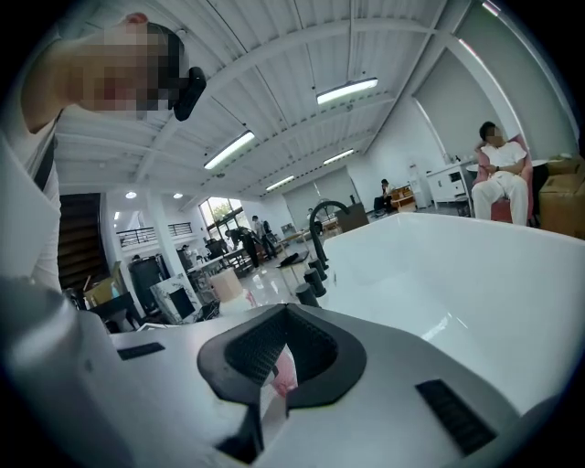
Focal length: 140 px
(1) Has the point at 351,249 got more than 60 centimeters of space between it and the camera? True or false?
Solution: true
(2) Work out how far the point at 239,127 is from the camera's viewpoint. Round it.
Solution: 211 centimeters
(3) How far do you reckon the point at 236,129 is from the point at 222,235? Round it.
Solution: 361 centimeters
